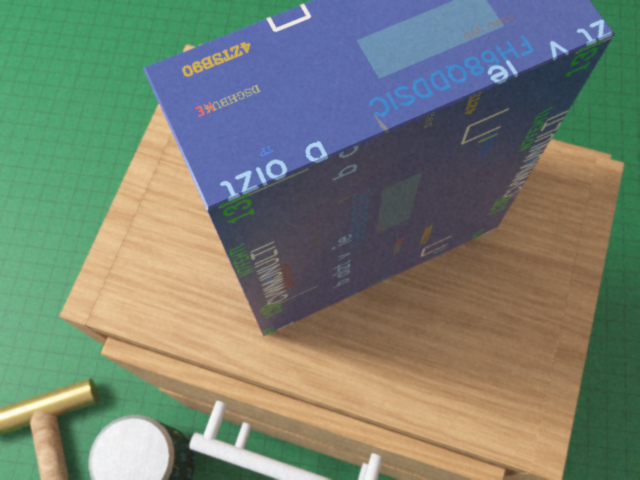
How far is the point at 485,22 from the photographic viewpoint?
0.835ft

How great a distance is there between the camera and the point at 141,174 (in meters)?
0.454

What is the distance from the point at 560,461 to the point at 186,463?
1.249 ft

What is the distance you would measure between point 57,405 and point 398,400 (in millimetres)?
435

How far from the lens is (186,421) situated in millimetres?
714

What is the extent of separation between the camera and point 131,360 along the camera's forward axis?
0.431m

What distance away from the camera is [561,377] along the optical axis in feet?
1.323

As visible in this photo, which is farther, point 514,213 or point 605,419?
point 605,419

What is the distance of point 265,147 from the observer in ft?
0.782

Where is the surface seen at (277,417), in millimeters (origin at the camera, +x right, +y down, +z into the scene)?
(-27, 115, 447)

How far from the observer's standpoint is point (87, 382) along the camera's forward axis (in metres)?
0.706

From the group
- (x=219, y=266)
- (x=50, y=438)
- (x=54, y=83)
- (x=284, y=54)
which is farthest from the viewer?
(x=54, y=83)

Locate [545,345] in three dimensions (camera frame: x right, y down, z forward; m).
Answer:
(0.134, 0.063, 0.410)

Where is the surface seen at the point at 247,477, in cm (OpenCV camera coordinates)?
(-7.3, 23.8, 69.4)

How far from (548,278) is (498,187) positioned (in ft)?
0.315

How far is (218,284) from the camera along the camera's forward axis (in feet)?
1.402

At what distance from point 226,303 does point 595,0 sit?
0.710 metres

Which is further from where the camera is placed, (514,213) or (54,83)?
(54,83)

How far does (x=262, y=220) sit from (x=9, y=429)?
56.1cm

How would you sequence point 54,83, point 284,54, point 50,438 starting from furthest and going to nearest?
1. point 54,83
2. point 50,438
3. point 284,54

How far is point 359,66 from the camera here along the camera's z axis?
0.249 meters

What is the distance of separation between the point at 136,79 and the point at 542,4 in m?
0.687

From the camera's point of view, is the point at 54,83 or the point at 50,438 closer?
the point at 50,438
